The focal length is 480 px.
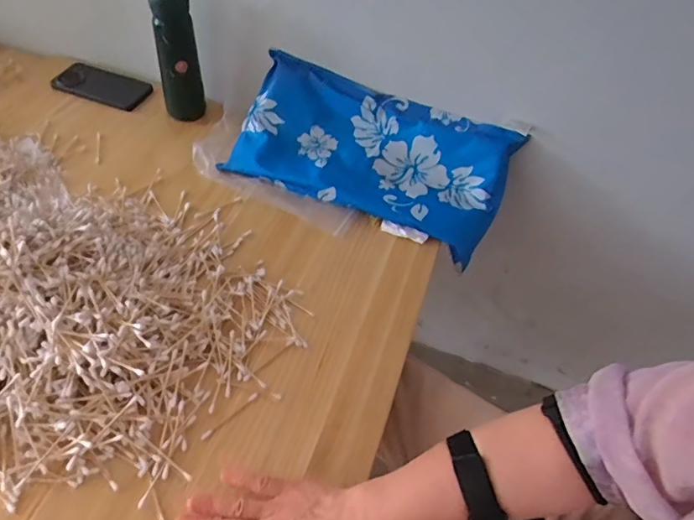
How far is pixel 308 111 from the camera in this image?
2.095ft

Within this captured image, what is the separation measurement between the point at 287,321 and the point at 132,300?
165 mm

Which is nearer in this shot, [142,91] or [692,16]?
[692,16]

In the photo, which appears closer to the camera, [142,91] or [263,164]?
[263,164]

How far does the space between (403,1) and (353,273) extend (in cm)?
29.6

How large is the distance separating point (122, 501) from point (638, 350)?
28.93 inches

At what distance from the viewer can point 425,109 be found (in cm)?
60.4

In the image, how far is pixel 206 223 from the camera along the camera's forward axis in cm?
60.1

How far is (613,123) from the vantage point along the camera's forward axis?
1.646 ft

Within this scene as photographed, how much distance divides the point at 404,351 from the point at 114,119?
53.9 centimetres

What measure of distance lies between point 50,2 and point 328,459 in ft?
2.53

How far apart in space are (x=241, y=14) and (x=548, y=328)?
0.66 metres

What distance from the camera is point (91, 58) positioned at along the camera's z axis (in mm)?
735

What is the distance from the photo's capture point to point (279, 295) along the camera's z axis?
0.54 meters

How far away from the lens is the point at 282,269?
569 mm

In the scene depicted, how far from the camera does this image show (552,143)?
571 mm

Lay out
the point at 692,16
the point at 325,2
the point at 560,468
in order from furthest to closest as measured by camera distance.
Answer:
1. the point at 325,2
2. the point at 560,468
3. the point at 692,16

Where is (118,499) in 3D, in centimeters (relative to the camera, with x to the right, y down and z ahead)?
(-19.9, 21.0, 39.9)

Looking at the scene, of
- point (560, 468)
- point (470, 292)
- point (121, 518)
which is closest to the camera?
point (560, 468)

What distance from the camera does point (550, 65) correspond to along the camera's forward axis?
0.43 meters

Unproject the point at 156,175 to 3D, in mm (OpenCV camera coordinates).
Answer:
(-256, -113, 617)

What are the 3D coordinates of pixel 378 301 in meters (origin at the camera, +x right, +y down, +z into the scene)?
(0.035, 0.048, 0.560)
